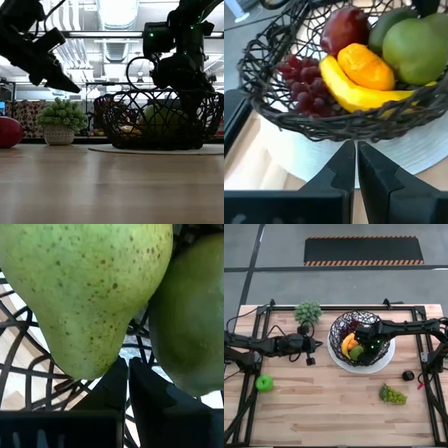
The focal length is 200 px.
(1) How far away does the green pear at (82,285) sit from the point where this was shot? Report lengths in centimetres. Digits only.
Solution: 7.1
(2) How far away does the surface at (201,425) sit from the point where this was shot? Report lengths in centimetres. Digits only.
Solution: 3.7
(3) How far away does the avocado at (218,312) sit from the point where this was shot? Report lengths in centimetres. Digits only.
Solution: 8.7
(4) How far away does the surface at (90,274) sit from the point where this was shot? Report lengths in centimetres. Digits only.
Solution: 6.9
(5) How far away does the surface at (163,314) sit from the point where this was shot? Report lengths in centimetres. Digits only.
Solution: 10.0
